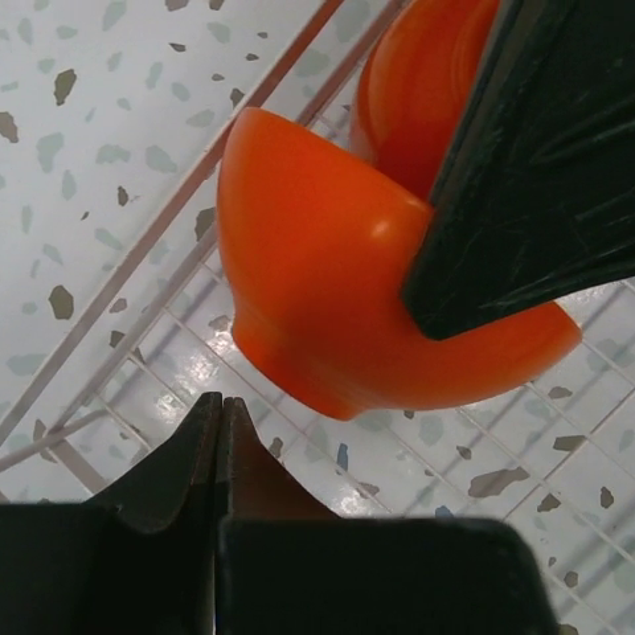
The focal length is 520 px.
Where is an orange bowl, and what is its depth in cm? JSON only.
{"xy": [320, 234], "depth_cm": 10.5}
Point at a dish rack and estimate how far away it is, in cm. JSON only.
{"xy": [556, 457], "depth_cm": 24.7}
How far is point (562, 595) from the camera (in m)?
0.250
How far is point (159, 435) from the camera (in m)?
0.278
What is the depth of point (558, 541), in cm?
24.9
